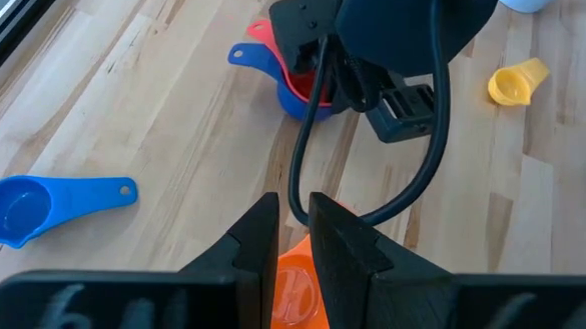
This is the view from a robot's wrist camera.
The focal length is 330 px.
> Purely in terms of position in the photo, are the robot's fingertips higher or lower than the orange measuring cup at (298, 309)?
higher
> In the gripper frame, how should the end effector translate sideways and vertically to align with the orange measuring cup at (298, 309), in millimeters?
20mm right, 201mm down
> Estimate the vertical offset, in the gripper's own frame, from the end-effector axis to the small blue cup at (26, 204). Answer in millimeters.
99mm down
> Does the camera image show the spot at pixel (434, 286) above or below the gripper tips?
below
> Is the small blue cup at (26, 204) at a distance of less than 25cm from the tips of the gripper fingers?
no
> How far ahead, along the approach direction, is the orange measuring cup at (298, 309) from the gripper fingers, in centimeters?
15cm
